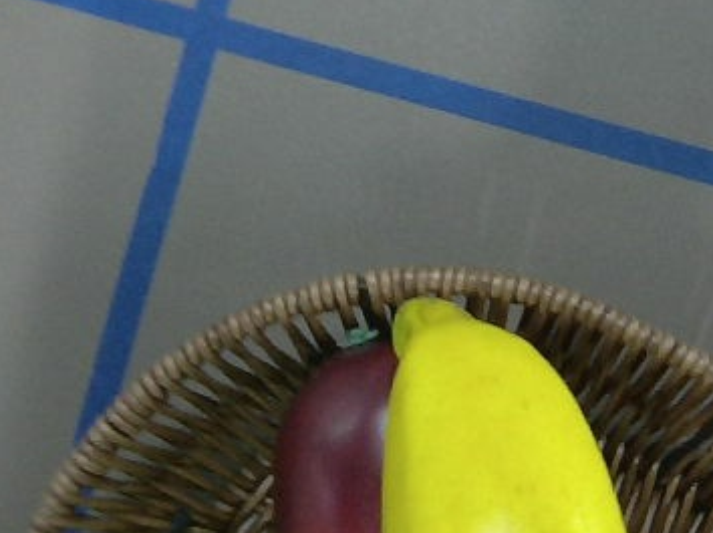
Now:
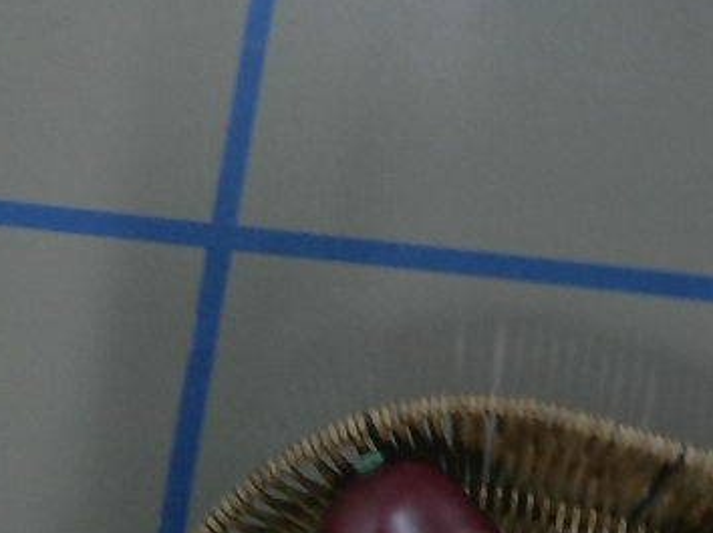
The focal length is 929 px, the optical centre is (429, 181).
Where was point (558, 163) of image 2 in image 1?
[652, 8]
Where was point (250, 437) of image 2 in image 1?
[212, 285]
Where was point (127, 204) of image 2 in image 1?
out of view
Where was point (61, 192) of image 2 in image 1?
out of view
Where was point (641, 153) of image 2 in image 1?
out of view
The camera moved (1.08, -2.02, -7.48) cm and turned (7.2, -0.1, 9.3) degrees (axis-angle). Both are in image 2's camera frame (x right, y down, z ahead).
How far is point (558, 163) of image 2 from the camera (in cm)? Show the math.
Same point in image 1: (652, 8)
Lens distortion: small
Without the rotation = (652, 8) rotated by (-7.2, 0.1, -9.3) degrees = (629, 93)
Disparity in x = 629 - 558 = 71 px
Pixels from centre = 629 - 429 = 200 px
Depth = (focal length * move right - pixels from centre * move ahead) / disparity = (929 * 1.08 - 200 * (-7.48)) / 71 = (1003.32 - (-1496)) / 71 = 2499.32 / 71 = 35.2 cm
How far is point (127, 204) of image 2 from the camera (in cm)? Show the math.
Same point in image 1: out of view, so can't triangulate
Depth ≈ 35.9 cm
